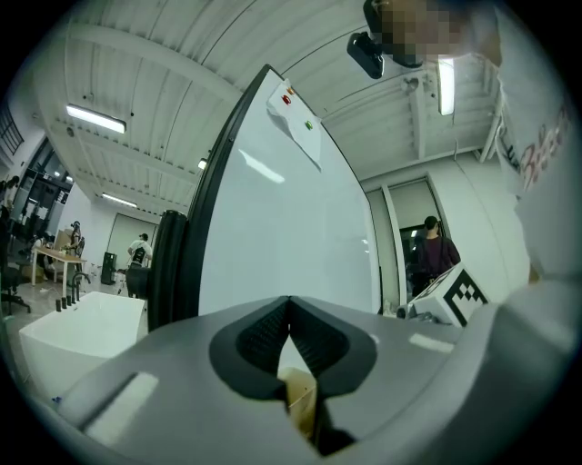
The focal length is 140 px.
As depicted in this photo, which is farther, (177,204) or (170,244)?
(177,204)

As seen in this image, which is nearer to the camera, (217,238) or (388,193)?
(217,238)

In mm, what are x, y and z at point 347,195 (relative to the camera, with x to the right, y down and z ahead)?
(228, -143, 511)

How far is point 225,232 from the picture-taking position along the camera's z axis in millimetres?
125

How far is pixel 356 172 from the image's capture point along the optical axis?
2.216m

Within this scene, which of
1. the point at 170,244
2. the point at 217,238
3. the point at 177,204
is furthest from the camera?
the point at 177,204

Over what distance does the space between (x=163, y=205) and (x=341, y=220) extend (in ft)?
15.427

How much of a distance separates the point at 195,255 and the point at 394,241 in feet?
7.748

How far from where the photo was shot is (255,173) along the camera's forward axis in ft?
0.547

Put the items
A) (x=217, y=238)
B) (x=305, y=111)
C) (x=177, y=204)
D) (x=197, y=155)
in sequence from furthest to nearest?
(x=177, y=204), (x=197, y=155), (x=305, y=111), (x=217, y=238)

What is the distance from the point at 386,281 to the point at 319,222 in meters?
2.161

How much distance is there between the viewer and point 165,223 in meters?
0.079

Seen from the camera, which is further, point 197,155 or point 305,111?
point 197,155

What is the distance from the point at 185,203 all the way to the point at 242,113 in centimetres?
428.6

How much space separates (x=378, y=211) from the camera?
2.065 metres

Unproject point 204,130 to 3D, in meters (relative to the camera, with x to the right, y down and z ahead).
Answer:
(-1.170, -1.382, 1.430)

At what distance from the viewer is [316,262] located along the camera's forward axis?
24.5cm

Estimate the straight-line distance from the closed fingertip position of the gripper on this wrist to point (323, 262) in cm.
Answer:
16.8

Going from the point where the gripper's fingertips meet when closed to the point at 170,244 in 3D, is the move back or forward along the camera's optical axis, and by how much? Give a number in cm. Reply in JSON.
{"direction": "back", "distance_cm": 3.1}

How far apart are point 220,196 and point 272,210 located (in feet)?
0.233

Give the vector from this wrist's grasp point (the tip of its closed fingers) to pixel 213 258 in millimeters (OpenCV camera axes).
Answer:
(-76, -30, 2)

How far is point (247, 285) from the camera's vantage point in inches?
5.26

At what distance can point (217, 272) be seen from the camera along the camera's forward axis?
112mm

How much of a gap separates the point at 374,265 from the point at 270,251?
0.820 meters

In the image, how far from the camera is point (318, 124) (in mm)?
433

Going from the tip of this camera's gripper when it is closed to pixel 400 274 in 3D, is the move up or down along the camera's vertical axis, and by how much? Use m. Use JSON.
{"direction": "down", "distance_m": 0.551}

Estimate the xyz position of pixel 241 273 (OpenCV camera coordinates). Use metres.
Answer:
(-0.049, 0.043, 0.131)
